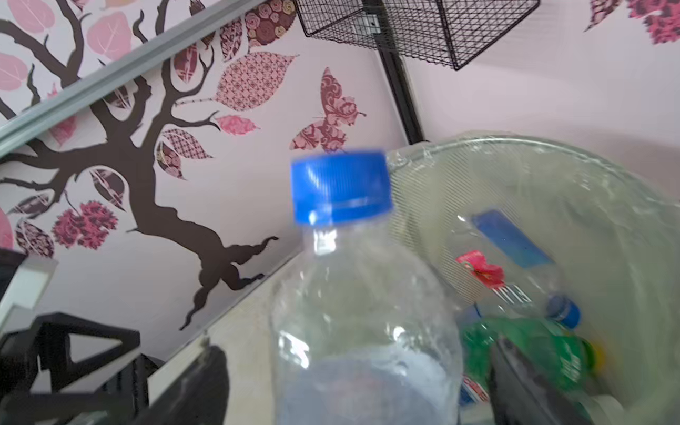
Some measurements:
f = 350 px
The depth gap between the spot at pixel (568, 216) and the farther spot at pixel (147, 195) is 13.3in.
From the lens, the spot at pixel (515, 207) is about 13.5in away.
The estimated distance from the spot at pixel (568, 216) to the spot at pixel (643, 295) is 3.2in.
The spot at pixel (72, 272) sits 25.1in from the camera.
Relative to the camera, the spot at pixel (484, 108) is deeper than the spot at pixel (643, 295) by 15.3in.
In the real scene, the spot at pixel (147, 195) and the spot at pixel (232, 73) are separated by 9.8in, point to point.
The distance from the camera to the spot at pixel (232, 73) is 24.1in.
